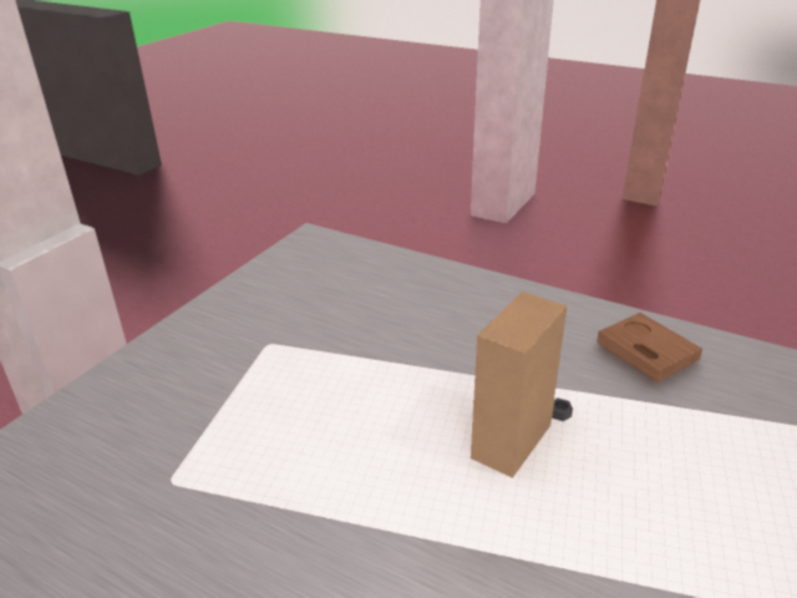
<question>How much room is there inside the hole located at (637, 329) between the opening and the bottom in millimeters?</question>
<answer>4 millimetres</answer>
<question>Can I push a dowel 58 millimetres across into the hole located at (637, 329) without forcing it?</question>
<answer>No</answer>
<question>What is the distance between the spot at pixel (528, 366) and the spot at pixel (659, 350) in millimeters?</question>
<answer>320 millimetres</answer>
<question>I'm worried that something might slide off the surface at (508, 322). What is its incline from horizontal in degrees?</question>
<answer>0°</answer>
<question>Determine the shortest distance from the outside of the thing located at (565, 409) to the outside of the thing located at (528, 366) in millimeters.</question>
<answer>13 millimetres</answer>
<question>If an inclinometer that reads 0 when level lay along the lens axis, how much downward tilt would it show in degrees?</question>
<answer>33°</answer>
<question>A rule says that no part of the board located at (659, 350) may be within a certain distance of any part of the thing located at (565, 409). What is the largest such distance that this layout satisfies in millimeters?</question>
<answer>133 millimetres</answer>
